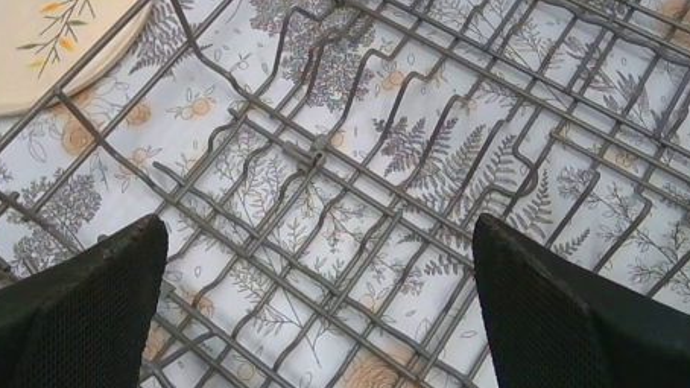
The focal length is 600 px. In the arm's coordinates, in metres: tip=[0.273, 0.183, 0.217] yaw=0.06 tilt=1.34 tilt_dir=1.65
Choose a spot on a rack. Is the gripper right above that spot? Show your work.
Rack: at (540, 26)
Spot straight below the gripper: (343, 350)
Offset right in the image ~ 0.137 m
Offset up in the image ~ 0.210 m
Image right, in the arm's axes = (cos(yaw), sin(yaw)) = (cos(0.06), sin(0.06)) = (0.998, 0.060)
Image up, in the arm's axes = (-sin(yaw), cos(yaw)) = (-0.060, 0.998)
Move = offset right * image right + offset up * image up = 0.137 * (0.998, 0.060) + 0.210 * (-0.060, 0.998) = (0.124, 0.218) m
Target = tip + move = (0.273, 0.183) + (0.124, 0.218) = (0.397, 0.401) m
Length of the move = sqrt(0.124**2 + 0.218**2) = 0.251 m
Lined up (within 0.02 m)? 0.251 >= 0.02, so no
